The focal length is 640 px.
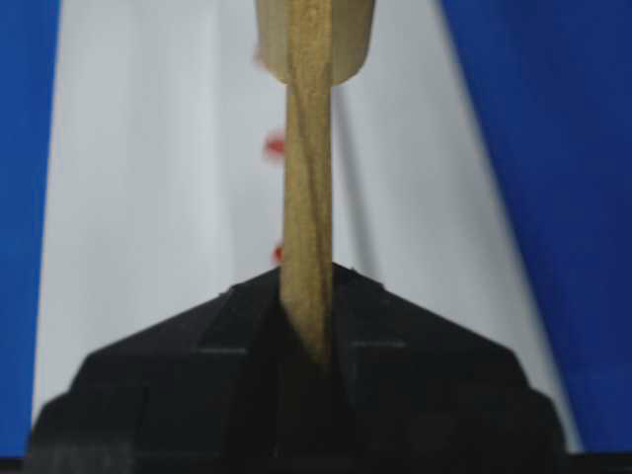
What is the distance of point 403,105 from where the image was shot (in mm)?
366

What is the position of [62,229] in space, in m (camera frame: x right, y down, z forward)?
(-0.119, -0.008, 0.307)

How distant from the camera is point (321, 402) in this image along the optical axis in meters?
0.119

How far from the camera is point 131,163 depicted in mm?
329

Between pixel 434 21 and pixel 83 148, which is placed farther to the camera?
pixel 434 21

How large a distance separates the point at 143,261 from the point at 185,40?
0.146 metres

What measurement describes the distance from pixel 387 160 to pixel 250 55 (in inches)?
3.94

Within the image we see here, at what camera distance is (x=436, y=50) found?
1.285 ft

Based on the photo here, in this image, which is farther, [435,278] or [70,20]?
[70,20]

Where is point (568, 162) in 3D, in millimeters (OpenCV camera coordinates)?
(143, -47, 357)

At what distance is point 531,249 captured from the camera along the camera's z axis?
327 mm

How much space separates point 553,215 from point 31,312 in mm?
262

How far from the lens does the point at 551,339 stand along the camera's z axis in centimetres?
30.4

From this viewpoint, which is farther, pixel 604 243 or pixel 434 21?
pixel 434 21

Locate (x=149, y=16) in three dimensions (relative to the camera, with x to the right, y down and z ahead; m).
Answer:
(-0.097, -0.137, 0.382)

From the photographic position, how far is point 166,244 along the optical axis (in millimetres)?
308

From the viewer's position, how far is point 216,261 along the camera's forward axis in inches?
12.03

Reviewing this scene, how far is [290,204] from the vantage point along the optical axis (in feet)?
0.419

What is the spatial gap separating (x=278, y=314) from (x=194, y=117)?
24.6 centimetres

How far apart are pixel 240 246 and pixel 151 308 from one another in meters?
0.050

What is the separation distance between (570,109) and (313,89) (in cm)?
29.2
